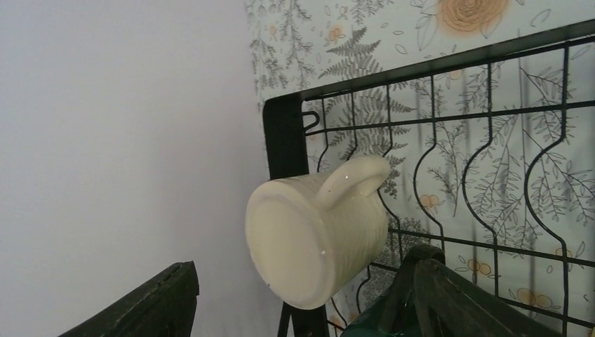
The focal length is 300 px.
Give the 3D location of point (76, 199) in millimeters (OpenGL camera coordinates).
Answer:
(-201, -28, -272)

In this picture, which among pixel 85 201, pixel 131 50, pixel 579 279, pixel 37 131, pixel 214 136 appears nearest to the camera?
pixel 579 279

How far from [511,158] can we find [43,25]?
38.0cm

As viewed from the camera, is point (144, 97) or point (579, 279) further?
point (144, 97)

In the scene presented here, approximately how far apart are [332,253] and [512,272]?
136 mm

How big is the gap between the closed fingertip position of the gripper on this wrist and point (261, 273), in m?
0.176

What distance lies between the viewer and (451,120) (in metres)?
0.229

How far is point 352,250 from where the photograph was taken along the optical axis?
218 mm

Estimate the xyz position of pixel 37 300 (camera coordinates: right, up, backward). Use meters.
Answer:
(-0.223, -0.113, -0.256)

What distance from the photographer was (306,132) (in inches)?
13.06

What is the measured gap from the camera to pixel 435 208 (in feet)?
0.833

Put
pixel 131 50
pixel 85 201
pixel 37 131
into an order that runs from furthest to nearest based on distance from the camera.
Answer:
pixel 131 50, pixel 85 201, pixel 37 131

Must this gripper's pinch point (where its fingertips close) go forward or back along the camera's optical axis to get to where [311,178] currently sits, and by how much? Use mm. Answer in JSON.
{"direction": "forward", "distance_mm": 144}

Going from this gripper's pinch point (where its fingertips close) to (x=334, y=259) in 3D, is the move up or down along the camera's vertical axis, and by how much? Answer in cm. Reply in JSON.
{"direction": "down", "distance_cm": 2.7}

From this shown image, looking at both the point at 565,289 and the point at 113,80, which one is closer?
the point at 565,289

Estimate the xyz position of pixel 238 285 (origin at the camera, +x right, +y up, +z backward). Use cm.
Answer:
(-7.8, -15.4, -39.6)

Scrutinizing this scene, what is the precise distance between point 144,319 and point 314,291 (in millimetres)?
166

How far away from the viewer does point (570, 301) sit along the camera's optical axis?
19.8 centimetres

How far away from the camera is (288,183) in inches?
8.92

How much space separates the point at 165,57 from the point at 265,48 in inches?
4.59

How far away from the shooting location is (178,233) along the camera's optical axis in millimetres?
339

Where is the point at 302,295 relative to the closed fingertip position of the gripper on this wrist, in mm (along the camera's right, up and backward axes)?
(1, -61, -131)

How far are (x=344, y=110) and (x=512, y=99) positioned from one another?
142mm

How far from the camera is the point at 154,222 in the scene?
0.321 metres

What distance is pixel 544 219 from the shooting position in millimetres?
200

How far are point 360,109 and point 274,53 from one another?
0.140 m

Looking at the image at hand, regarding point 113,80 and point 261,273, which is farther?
point 113,80
